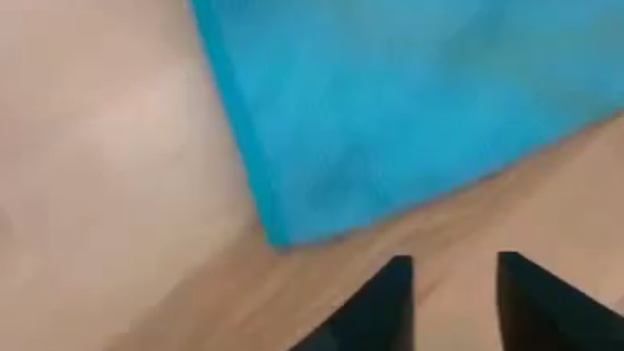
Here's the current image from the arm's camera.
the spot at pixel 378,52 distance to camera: 15.9 cm
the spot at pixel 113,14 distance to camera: 15.3 cm
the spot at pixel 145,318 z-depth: 14.2 cm
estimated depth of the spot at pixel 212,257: 14.6 cm
